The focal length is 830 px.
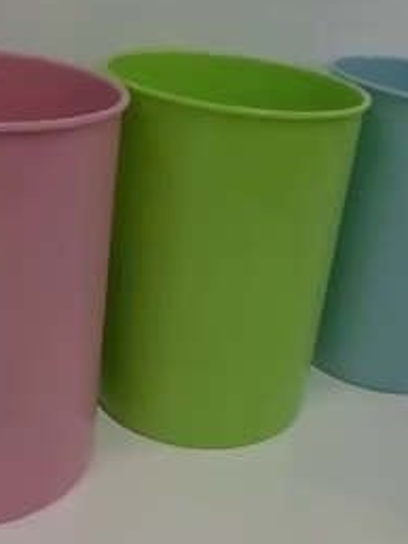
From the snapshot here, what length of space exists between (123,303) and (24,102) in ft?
0.436

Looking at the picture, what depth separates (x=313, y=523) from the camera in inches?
18.76

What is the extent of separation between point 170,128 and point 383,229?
18.8 cm

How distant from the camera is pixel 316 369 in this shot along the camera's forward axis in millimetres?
645

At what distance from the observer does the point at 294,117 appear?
0.447 metres

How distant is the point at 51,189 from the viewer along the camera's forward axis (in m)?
0.393

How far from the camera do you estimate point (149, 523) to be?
1.528 ft

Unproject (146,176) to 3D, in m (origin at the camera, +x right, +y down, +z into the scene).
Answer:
(-0.031, -0.053, 0.475)

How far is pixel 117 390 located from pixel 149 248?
0.359 feet

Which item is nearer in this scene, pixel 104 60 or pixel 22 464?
pixel 22 464

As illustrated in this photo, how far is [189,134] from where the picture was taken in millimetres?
453

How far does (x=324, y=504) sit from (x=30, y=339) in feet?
0.671

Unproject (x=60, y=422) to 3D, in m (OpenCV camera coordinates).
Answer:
(-0.077, 0.082, 0.457)

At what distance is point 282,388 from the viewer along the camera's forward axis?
1.776 feet

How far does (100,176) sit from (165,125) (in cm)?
6.0

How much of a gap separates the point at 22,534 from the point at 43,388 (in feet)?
0.268

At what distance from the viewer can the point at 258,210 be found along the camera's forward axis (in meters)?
0.469

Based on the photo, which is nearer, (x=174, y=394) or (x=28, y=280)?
(x=28, y=280)

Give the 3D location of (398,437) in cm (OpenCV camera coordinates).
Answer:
(13.5, 11.4, 56.4)

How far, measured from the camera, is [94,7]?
0.556 metres
